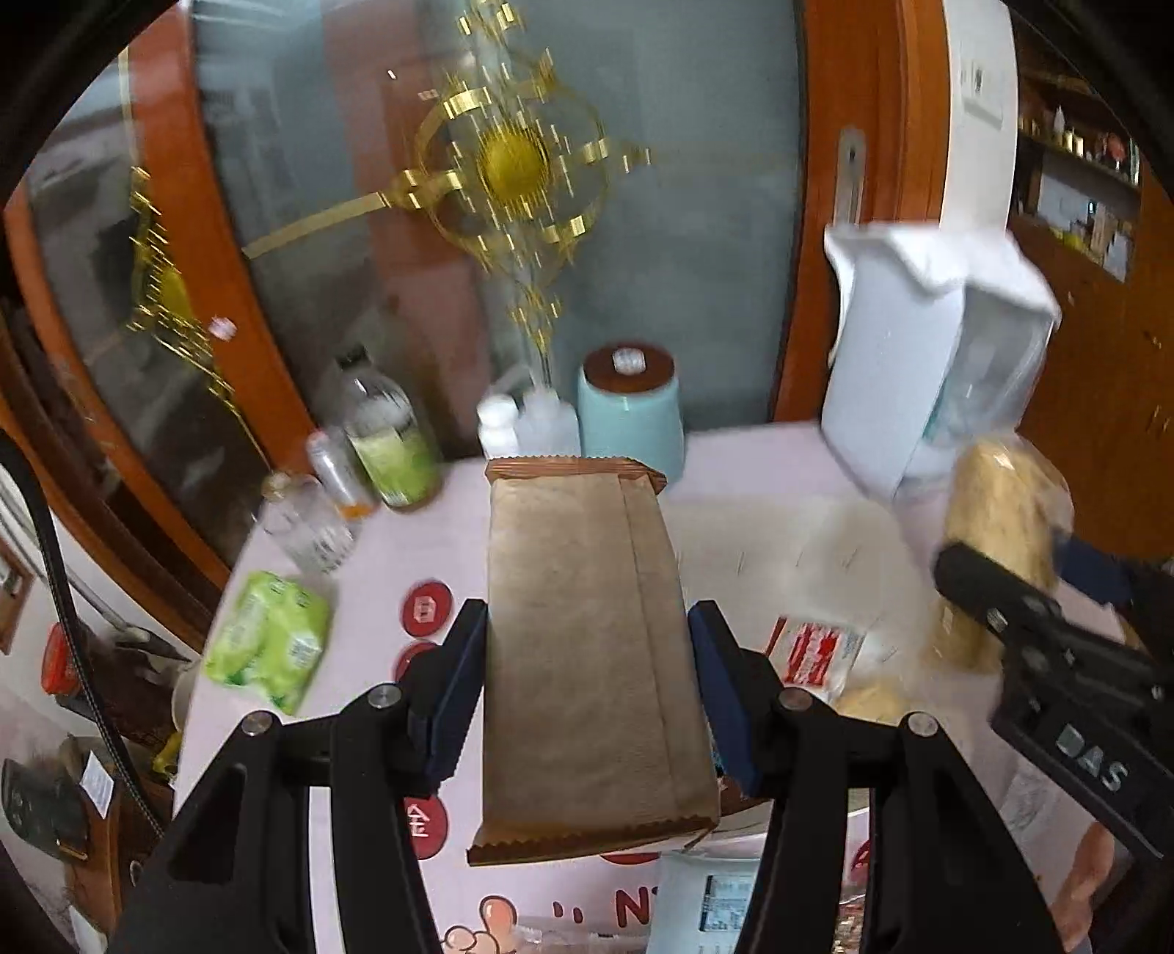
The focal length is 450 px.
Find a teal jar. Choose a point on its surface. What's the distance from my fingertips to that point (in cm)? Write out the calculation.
Where the fingertips would meet: pixel (582, 615), depth ≈ 13.1 cm
Teal jar: pixel (629, 392), depth ≈ 39.8 cm
Forward = object depth - fingertip depth = 39.8 - 13.1 = 26.7 cm
Right of the fingertips ≈ 4.2 cm
Down from the fingertips ≈ -12.9 cm
Distance = √(forward² + right² + down²) = √(26.7² + 4.2² + (-12.9)²) = 29.9 cm
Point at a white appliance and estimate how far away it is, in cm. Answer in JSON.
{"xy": [947, 319], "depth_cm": 25.6}
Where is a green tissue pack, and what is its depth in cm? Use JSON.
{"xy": [271, 641], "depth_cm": 34.3}
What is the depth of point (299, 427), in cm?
48.2
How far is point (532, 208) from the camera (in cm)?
36.0
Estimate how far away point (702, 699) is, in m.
0.101
